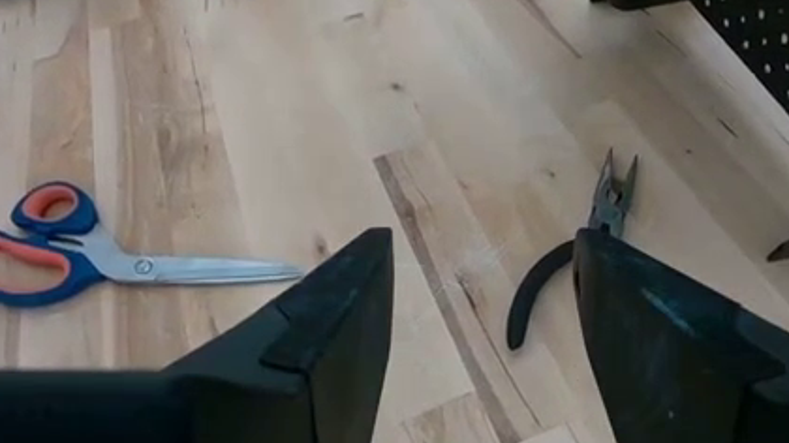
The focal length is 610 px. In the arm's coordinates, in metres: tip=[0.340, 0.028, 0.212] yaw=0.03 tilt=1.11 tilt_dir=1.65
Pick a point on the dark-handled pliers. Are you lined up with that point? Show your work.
Dark-handled pliers: pixel (615, 190)
Spot straight below the gripper: below the image
Error right in the image ≈ 0.085 m
Error up in the image ≈ 0.176 m
Image right, in the arm's axes = (cos(yaw), sin(yaw)) = (cos(0.03), sin(0.03)) = (1.000, 0.030)
Image up, in the arm's axes = (-sin(yaw), cos(yaw)) = (-0.030, 1.000)
Move = error right * image right + error up * image up = 0.085 * (1.000, 0.030) + 0.176 * (-0.030, 1.000) = (0.080, 0.179) m
Goal = tip + move = (0.340, 0.028) + (0.080, 0.179) = (0.420, 0.207) m
Distance to move = sqrt(0.080^2 + 0.179^2) = 0.196 m
Lined up (within 0.02 m)? 0.196 >= 0.02, so no
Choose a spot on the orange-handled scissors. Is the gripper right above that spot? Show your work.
Orange-handled scissors: pixel (68, 243)
Spot straight below the gripper: below the image
Error right in the image ≈ -0.248 m
Error up in the image ≈ 0.142 m
Image right, in the arm's axes = (cos(yaw), sin(yaw)) = (cos(0.03), sin(0.03)) = (1.000, 0.030)
Image up, in the arm's axes = (-sin(yaw), cos(yaw)) = (-0.030, 1.000)
Move = error right * image right + error up * image up = -0.248 * (1.000, 0.030) + 0.142 * (-0.030, 1.000) = (-0.252, 0.135) m
Goal = tip + move = (0.340, 0.028) + (-0.252, 0.135) = (0.088, 0.163) m
Distance to move = sqrt((-0.252)^2 + 0.135^2) = 0.286 m
Lined up (within 0.02 m)? 0.286 >= 0.02, so no
